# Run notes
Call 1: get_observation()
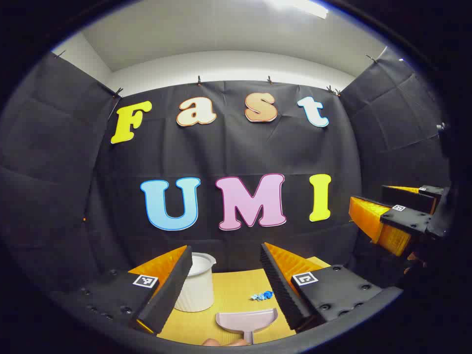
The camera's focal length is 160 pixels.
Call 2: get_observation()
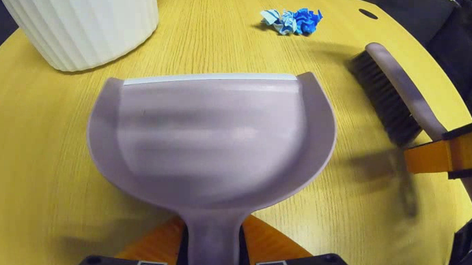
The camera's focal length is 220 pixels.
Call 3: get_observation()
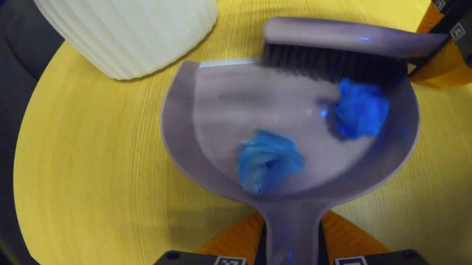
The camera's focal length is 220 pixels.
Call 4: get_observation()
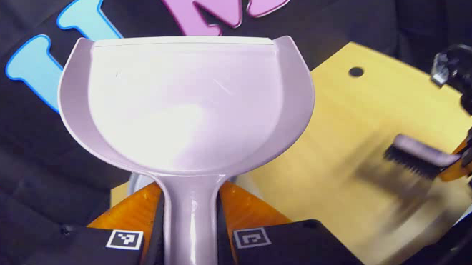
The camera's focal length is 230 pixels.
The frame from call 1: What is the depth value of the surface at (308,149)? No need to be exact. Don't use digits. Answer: Seventy-eight centimetres.
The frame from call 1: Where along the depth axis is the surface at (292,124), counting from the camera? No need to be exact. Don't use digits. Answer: Eighty centimetres.
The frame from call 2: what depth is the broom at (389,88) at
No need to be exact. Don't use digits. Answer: Eighteen centimetres.
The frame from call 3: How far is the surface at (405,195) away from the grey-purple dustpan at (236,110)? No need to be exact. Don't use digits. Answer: Fourteen centimetres.
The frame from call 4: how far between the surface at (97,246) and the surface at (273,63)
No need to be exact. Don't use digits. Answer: Seventeen centimetres.
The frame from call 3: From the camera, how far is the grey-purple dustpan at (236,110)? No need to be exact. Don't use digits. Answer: Sixteen centimetres.
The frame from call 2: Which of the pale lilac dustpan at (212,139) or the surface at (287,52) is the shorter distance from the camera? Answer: The pale lilac dustpan at (212,139).
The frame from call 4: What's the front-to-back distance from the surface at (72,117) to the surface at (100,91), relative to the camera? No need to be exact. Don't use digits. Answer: Two centimetres.
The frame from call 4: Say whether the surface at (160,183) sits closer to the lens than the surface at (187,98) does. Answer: Yes.
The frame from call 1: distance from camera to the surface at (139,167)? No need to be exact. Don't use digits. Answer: Seventy centimetres.
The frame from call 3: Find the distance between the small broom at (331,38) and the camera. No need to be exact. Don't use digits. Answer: Eleven centimetres.
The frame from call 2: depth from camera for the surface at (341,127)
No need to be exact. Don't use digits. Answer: Seventeen centimetres.
